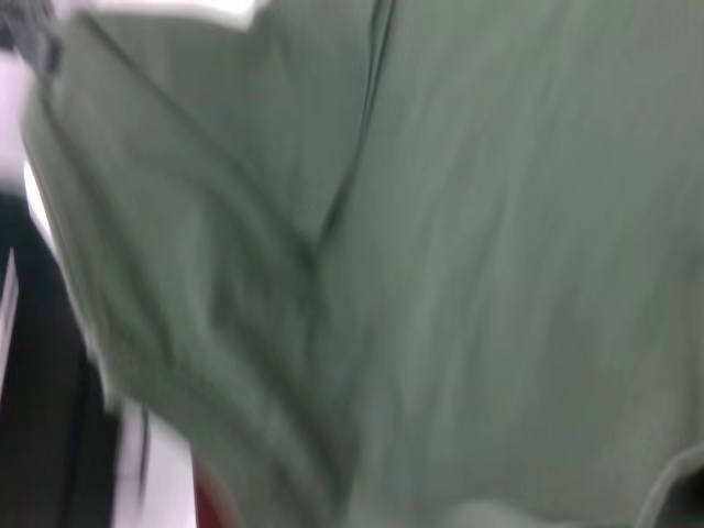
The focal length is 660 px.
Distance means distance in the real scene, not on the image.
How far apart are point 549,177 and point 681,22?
73 millimetres

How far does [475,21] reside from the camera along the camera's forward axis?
317 millimetres

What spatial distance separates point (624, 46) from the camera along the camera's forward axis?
0.27m

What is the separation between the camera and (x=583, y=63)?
27.6 centimetres

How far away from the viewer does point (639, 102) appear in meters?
0.26

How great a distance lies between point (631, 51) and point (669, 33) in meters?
0.01

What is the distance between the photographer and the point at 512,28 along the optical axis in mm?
304

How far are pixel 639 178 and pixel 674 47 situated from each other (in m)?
0.05

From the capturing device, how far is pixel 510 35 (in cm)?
30.4

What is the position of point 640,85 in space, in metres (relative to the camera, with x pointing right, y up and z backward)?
(0.109, 0.069, -0.260)

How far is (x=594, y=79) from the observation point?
0.892ft

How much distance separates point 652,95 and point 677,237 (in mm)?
56

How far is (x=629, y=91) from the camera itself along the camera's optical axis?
0.860 ft

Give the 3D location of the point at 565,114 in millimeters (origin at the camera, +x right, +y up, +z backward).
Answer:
(86, 62, -278)

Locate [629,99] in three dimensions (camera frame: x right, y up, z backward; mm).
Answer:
(106, 65, -262)

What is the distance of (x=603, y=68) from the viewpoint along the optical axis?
0.27m
